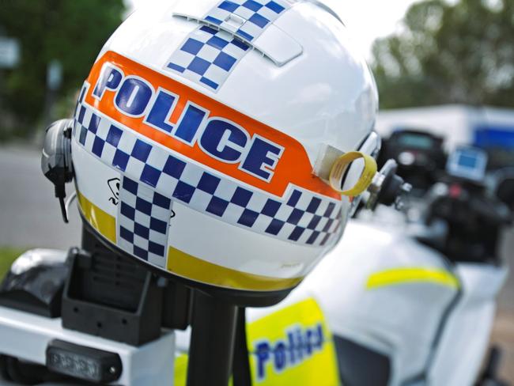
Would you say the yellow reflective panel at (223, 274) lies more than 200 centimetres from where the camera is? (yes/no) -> No
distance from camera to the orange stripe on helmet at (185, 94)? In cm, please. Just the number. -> 81.4
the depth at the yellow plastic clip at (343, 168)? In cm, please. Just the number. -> 86.4
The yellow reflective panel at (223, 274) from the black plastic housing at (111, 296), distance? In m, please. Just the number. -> 0.128
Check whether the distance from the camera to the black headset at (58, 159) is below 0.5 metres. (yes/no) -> No
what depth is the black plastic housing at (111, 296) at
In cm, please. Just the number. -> 92.1
